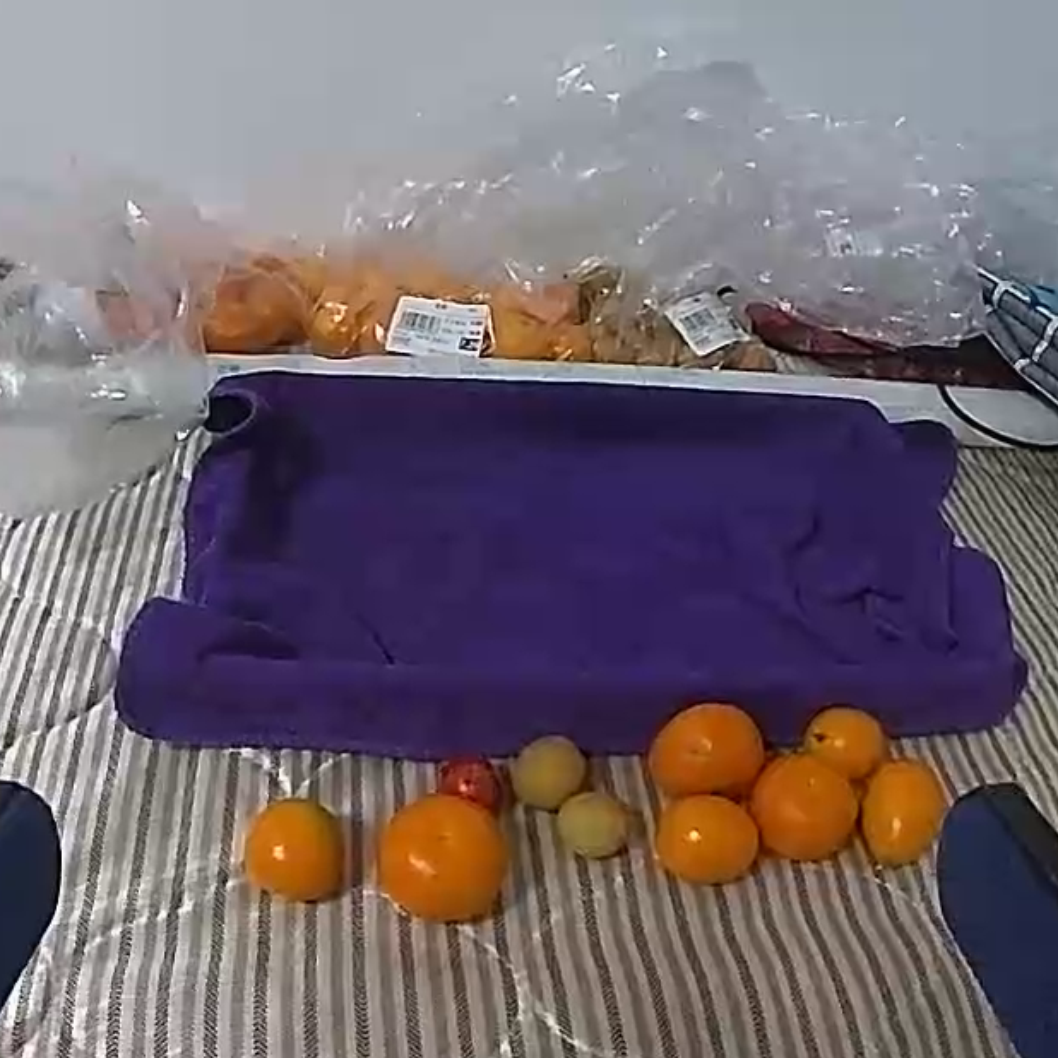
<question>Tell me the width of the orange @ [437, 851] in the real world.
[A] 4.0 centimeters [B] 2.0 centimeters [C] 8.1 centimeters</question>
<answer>A</answer>
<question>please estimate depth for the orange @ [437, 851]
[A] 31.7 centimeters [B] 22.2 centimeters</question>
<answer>A</answer>
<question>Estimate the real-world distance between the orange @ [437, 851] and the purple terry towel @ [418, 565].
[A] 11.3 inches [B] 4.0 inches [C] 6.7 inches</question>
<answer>C</answer>
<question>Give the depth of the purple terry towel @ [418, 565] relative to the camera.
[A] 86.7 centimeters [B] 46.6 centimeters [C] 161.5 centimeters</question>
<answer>B</answer>
